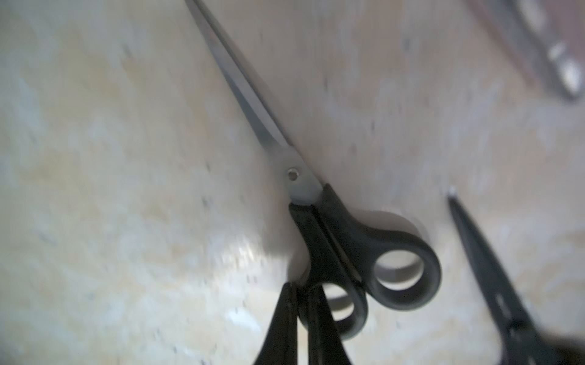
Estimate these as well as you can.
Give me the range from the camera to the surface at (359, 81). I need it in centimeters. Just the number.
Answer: 7.2
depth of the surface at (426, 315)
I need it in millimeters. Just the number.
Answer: 104
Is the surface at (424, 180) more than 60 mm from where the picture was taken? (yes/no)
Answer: Yes.
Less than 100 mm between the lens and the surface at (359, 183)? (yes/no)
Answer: Yes.
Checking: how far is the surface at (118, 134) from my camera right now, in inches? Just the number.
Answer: 3.1
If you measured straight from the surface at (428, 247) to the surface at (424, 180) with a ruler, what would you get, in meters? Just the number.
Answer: 0.028
